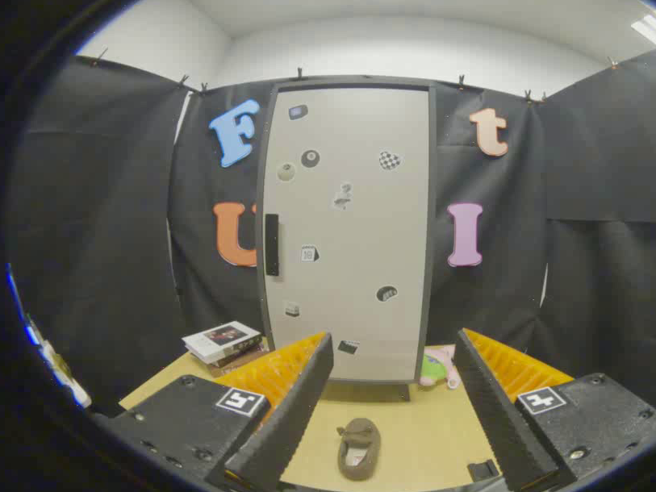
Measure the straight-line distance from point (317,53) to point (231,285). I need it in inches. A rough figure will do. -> around 57in
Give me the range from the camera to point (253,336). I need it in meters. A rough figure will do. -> around 0.87m
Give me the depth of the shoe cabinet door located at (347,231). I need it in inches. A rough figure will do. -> around 22in
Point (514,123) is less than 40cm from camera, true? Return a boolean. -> false
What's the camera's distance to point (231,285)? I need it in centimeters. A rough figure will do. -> around 114cm
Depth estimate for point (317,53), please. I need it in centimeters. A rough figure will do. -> around 104cm
